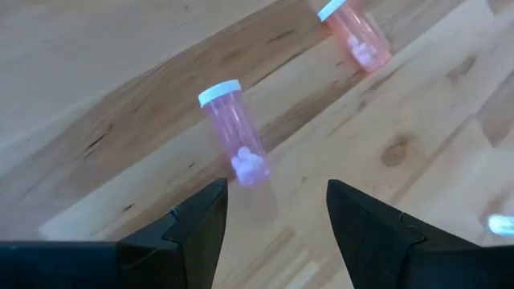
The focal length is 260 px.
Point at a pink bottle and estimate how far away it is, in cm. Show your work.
Location: (220, 99)
Endpoints: (215, 85), (262, 180)
Size in pixels = √((262 − 215)² + (180 − 85)²) = 106 px
Real size ≈ 6.9 cm
Depth = focal length × real size / size in pixels = 260 × 6.9 / 106 = 16.9 cm
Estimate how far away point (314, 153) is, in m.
0.190
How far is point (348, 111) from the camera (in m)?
0.203
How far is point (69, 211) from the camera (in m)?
0.141
